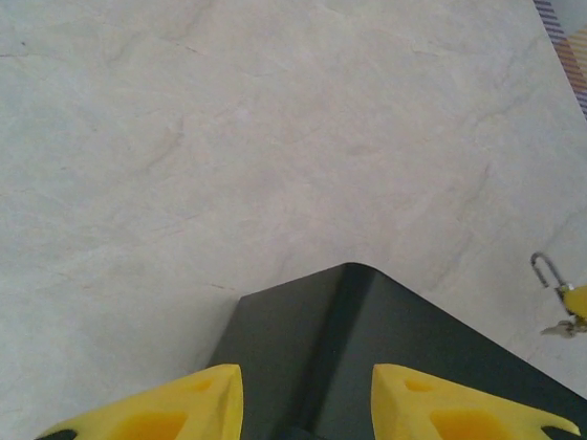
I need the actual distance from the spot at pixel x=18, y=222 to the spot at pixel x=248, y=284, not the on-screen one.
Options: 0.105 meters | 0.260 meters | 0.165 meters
0.165 meters

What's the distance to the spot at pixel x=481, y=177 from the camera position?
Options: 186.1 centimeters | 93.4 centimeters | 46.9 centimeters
46.9 centimeters

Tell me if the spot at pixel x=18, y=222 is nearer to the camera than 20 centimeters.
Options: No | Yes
No

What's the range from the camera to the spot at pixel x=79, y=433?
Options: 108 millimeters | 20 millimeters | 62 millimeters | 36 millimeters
62 millimeters

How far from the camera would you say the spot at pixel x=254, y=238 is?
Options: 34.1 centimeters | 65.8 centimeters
34.1 centimeters

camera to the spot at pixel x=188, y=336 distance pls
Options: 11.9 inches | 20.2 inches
11.9 inches

